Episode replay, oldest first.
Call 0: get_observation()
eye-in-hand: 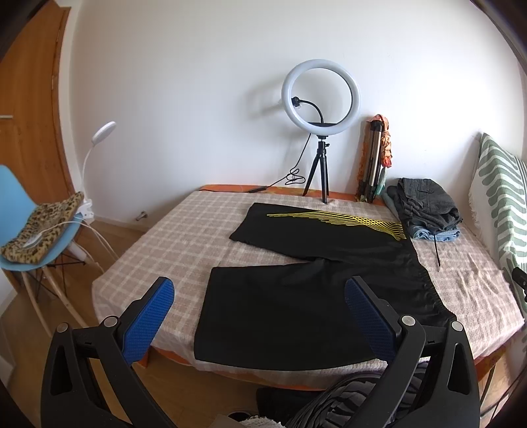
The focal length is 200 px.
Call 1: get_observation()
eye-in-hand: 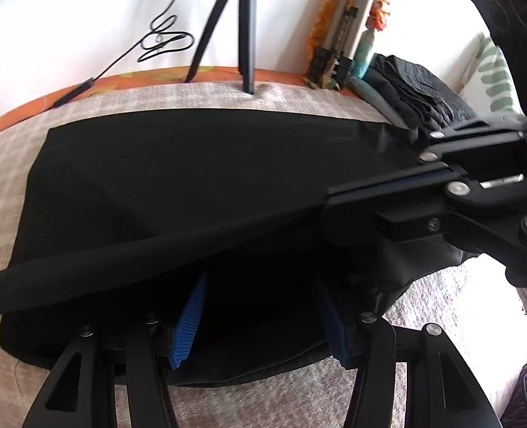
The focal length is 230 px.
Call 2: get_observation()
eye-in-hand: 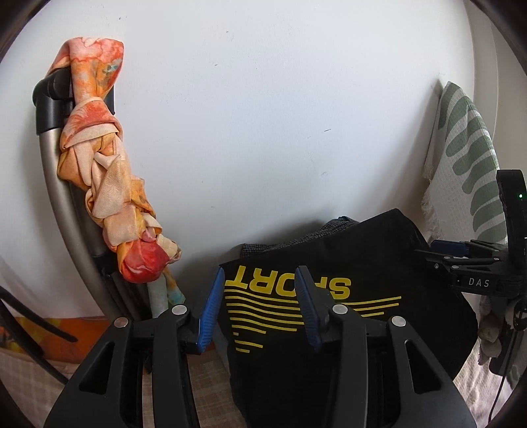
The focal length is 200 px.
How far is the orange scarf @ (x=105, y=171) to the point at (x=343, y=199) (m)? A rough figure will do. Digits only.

0.28

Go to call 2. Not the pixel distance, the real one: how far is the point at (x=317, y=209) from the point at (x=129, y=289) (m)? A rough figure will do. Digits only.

0.24

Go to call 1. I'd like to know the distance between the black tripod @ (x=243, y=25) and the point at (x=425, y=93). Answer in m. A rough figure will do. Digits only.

0.32

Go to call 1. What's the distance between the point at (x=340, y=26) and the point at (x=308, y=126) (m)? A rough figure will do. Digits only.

0.23

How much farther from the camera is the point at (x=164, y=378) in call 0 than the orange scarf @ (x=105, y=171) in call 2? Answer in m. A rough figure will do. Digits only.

0.37

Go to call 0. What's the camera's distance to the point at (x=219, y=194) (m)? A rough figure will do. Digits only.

0.75

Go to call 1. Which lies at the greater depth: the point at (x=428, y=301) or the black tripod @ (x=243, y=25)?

black tripod @ (x=243, y=25)

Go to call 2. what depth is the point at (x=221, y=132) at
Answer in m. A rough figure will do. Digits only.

0.16

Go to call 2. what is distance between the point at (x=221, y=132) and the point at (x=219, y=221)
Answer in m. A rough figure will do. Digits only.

0.09

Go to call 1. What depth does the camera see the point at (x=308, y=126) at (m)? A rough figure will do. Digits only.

0.23

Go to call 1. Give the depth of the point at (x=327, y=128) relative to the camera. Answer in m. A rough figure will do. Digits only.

0.24

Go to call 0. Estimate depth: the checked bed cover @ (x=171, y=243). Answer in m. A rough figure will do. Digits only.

0.49

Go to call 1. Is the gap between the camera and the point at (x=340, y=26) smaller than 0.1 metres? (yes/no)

no

